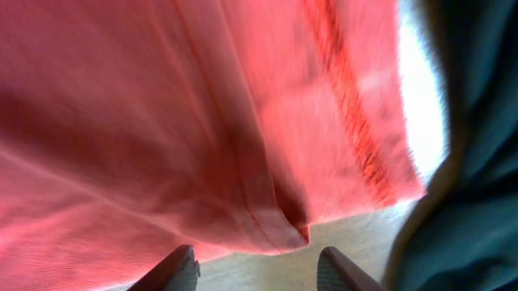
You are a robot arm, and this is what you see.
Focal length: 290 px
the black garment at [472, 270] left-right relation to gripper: right
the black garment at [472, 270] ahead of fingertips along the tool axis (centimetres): 1.0
